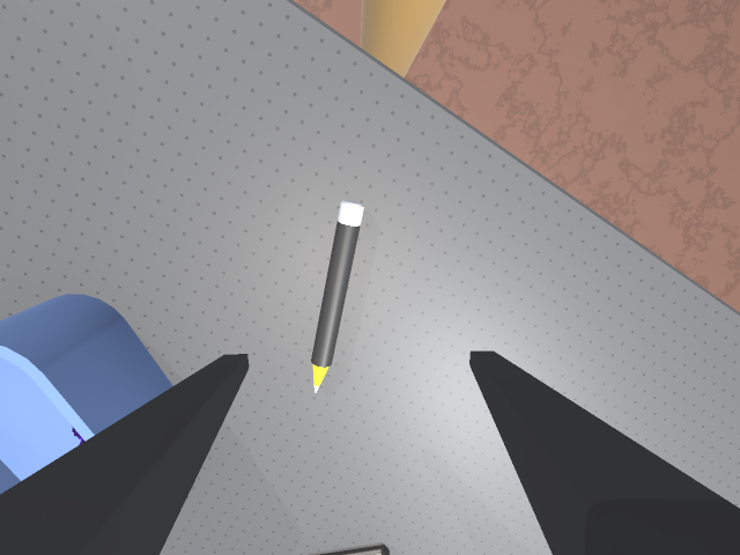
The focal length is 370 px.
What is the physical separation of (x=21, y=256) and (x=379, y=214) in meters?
0.185

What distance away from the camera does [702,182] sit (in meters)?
0.873

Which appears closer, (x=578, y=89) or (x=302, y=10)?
(x=302, y=10)

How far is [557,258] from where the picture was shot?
0.201 meters

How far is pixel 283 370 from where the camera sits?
0.213 m

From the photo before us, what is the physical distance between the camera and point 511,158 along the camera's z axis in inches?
7.28

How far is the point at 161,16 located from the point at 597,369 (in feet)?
0.956

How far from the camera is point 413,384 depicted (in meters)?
0.219

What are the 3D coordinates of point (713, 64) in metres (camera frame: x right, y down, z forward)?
(0.749, -0.465, 0.801)

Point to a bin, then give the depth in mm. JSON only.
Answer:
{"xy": [73, 374], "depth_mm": 159}

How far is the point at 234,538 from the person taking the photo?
9.74 inches

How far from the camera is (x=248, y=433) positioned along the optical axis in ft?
0.736

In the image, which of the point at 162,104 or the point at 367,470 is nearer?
the point at 162,104

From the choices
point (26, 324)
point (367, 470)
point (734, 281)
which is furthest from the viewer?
point (734, 281)

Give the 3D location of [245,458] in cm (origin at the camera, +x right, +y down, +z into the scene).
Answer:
(-7.8, 11.3, 23.0)

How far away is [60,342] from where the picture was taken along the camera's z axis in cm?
16.1

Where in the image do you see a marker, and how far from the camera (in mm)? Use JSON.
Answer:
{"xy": [335, 287], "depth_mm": 188}

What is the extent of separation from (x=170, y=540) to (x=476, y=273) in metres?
0.265

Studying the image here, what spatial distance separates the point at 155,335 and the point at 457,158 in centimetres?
18.8
